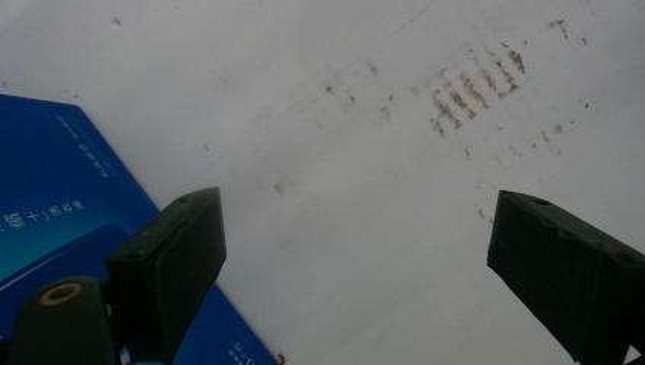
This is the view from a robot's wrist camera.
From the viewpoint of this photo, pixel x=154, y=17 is 0.220 meters away.
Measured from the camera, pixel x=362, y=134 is 0.227 meters away.
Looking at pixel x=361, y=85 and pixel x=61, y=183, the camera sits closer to pixel x=61, y=183.
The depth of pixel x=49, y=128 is 0.190 meters.
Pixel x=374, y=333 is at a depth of 0.251 meters.
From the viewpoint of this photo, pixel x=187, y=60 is 0.223 meters away.
